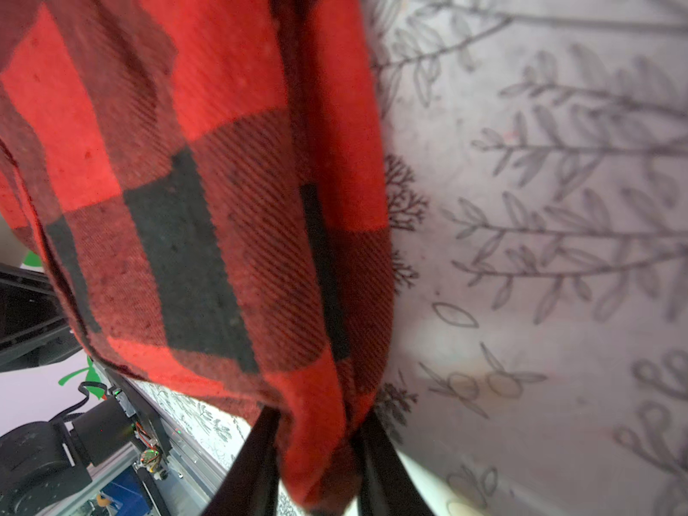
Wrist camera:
The checked cloth located at column 177, row 179 has a depth from the camera of 6.1 centimetres.
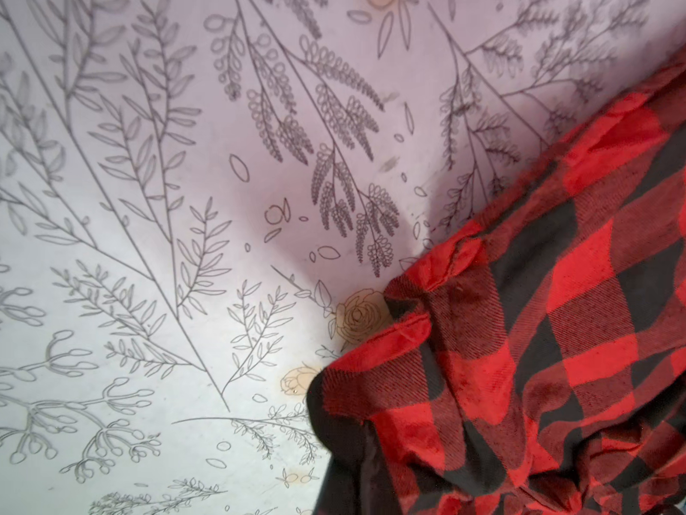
The bunched cloth located at column 537, row 356 has a depth from the camera of 13.7 centimetres.
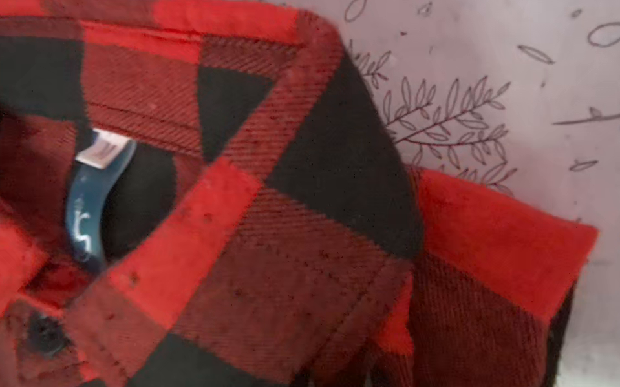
The collar label located at column 93, row 205 has a depth from the camera of 11.6 centimetres.
